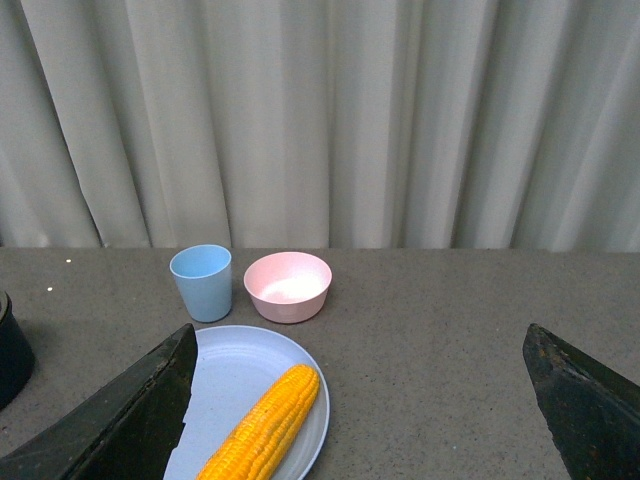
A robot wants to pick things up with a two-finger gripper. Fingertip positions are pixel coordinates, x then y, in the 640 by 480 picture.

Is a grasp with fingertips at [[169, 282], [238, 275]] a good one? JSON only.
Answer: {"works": true}

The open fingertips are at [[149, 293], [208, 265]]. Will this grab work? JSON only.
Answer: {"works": false, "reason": "slips"}

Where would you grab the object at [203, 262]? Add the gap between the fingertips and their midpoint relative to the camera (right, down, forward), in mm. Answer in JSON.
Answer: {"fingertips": [[169, 284], [237, 271]], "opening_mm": 90, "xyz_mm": [-156, 44, 533]}

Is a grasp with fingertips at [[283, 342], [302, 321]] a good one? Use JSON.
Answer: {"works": false, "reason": "finger_hits_object"}

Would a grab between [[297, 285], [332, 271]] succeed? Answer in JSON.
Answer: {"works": true}

